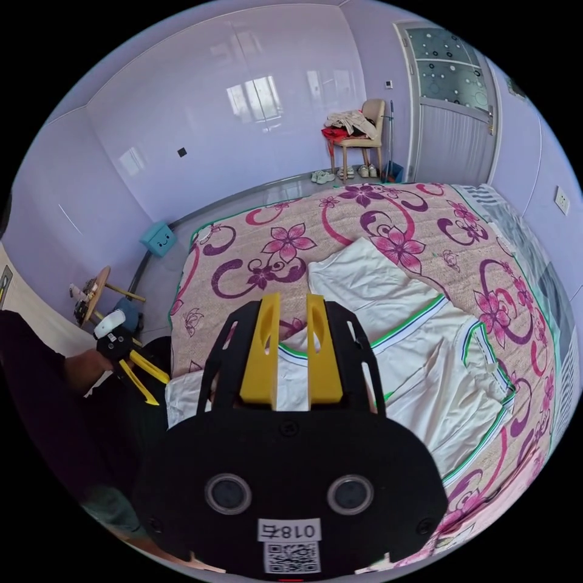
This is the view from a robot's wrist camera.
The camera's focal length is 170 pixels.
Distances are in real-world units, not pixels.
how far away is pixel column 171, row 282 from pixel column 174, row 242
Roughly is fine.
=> Straight line: 0.7 m.
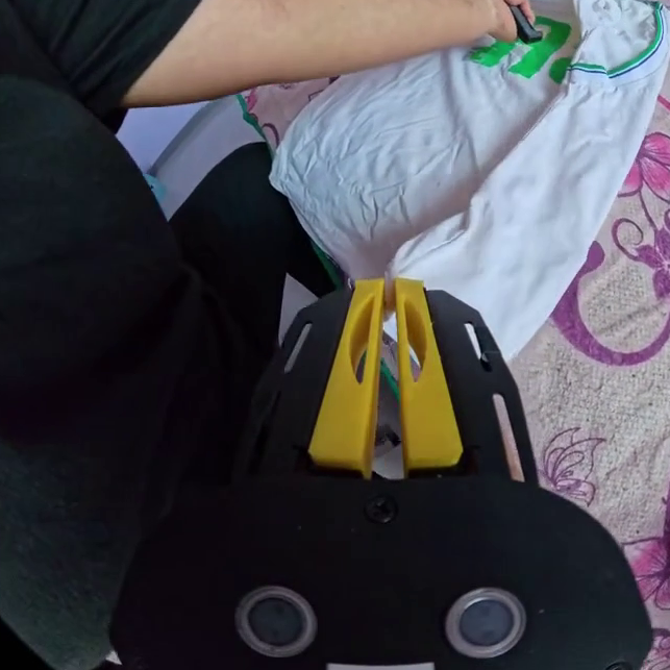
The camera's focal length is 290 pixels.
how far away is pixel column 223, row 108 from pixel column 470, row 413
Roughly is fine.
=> Straight line: 2.3 m.
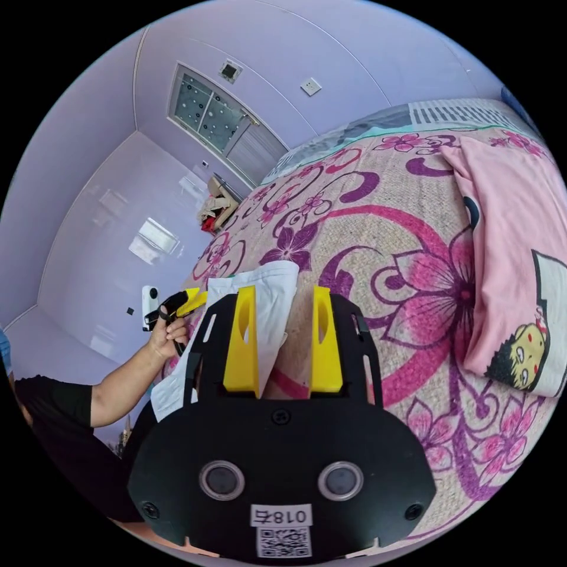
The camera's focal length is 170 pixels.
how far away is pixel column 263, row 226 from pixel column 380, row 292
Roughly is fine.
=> Straight line: 0.4 m.
